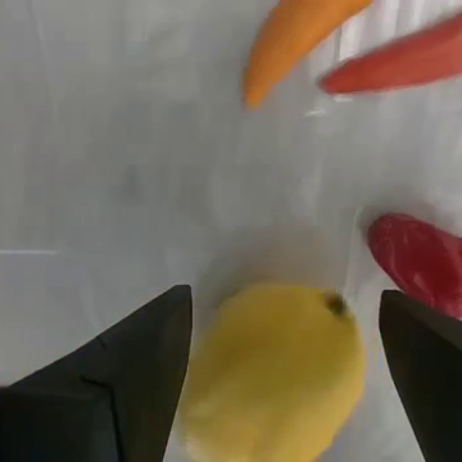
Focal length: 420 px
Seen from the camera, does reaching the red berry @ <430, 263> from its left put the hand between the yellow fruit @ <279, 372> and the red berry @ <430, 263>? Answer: Yes.
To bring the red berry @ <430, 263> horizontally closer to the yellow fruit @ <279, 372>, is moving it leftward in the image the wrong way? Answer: No.
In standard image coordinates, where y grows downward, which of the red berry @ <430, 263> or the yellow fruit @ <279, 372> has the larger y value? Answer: The yellow fruit.
